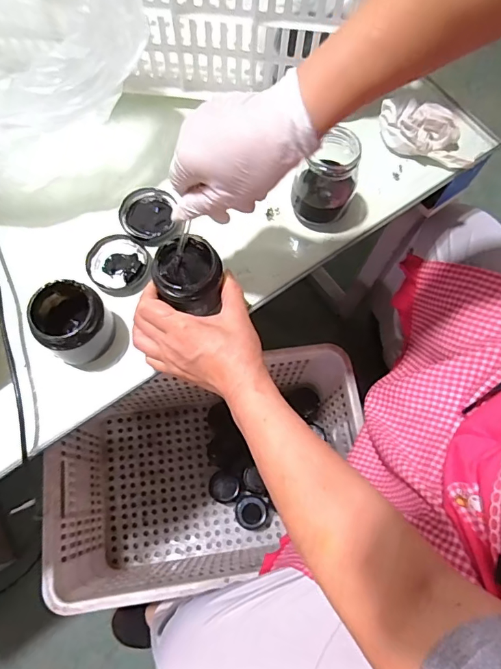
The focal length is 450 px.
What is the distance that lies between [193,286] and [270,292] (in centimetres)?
10.7

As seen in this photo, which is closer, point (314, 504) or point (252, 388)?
point (314, 504)

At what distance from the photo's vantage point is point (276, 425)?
14.12 inches

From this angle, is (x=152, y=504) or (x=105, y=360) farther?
(x=152, y=504)

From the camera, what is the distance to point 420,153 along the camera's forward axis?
1.755ft

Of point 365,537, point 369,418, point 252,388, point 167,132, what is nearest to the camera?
point 365,537

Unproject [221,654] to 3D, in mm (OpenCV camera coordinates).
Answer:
(-30, 331, 467)

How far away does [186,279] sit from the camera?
40.9 cm

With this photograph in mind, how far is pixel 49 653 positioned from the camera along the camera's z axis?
89.5cm

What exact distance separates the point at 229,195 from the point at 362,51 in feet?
0.404

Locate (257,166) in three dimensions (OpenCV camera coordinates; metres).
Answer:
(0.004, -0.116, 0.311)

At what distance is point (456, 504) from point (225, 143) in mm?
411

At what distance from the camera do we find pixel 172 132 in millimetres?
561

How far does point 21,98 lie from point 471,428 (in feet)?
1.857

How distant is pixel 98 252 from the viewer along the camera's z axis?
486 mm

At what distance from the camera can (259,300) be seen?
47.8 centimetres

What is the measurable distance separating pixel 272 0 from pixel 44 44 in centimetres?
26.5

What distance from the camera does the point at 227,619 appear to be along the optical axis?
0.483 metres

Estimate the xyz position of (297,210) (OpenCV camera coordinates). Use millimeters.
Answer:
(53, -139, 506)

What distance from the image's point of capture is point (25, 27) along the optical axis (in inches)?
19.40

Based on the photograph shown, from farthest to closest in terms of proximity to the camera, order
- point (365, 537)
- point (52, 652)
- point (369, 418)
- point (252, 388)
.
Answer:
point (52, 652)
point (369, 418)
point (252, 388)
point (365, 537)

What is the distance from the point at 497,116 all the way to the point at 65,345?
1552 mm

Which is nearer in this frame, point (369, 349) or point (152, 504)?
point (152, 504)
